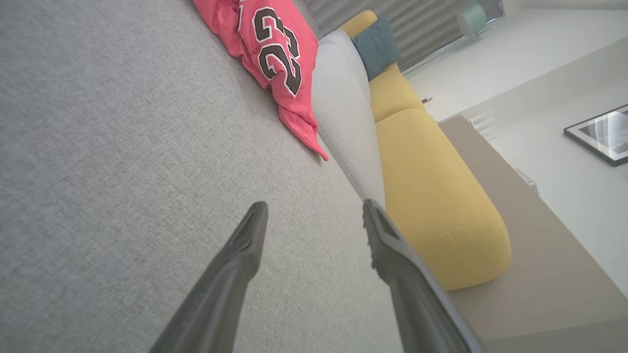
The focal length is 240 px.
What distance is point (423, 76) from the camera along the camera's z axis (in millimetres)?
2807

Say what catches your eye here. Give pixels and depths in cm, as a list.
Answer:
- teal pillow (378,44): 244.2 cm
- jersey (274,54): 26.6 cm

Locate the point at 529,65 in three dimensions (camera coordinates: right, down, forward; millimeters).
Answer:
(1656, -934, 1754)

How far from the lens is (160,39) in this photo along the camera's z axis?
0.668 feet

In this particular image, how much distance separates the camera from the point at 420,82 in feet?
8.824

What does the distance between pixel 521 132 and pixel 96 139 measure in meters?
2.261

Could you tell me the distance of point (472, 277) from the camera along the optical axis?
79.9cm

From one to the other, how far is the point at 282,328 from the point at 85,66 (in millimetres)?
235

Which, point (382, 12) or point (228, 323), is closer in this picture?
point (228, 323)

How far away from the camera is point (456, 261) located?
76.7cm

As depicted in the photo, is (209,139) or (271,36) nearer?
(209,139)

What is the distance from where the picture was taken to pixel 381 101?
1907 millimetres

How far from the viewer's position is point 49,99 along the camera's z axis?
12.2 cm

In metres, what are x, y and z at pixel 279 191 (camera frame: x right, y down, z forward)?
(-0.037, 0.005, 0.258)

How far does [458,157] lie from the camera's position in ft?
3.435

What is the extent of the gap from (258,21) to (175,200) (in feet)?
0.765

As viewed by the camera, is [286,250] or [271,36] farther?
[271,36]

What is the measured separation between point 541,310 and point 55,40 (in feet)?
3.699
